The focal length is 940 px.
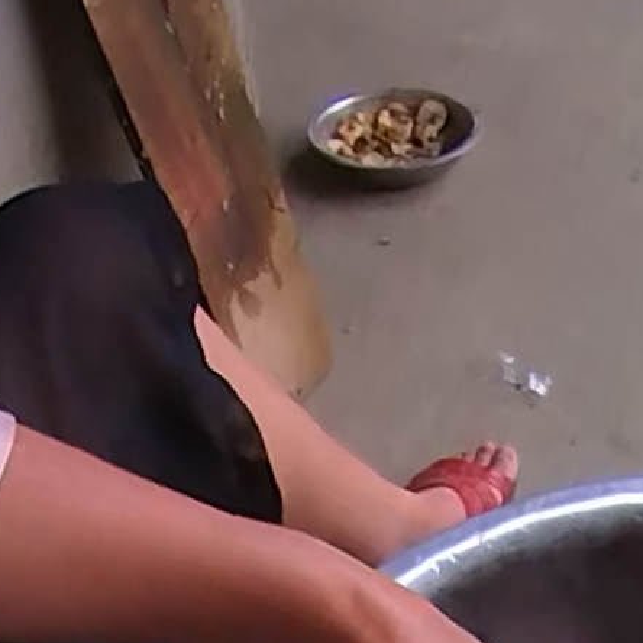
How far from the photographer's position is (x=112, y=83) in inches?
31.96

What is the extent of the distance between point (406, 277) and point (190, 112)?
14.71 inches

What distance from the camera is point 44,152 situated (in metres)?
0.841

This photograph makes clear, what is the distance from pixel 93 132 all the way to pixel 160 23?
0.384ft

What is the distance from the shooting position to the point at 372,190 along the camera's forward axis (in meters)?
1.373

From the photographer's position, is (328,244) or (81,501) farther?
(328,244)

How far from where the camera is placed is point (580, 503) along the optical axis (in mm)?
623

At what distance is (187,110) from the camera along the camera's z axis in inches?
34.02

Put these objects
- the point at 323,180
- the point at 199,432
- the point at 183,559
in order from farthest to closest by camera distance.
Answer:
the point at 323,180 → the point at 199,432 → the point at 183,559

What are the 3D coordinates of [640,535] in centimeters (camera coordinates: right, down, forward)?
(21.0, 14.0, 62.5)

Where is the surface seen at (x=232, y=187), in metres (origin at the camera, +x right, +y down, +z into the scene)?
(-0.088, -0.134, 0.931)

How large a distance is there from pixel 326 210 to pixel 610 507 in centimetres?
80.4

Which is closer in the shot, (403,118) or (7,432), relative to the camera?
(7,432)

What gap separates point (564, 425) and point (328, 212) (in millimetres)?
521

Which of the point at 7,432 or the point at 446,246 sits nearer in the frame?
the point at 7,432

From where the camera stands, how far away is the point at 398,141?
148.0cm

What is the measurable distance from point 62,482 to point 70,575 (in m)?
0.035

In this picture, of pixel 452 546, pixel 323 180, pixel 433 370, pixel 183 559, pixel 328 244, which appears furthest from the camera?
pixel 323 180

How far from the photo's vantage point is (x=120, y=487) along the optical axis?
0.381m

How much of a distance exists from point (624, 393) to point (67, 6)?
0.668 meters

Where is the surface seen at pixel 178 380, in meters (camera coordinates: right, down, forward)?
(-0.076, 0.031, 0.508)

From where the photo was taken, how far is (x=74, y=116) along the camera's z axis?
82.7 cm

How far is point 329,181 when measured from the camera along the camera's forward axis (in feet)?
4.691
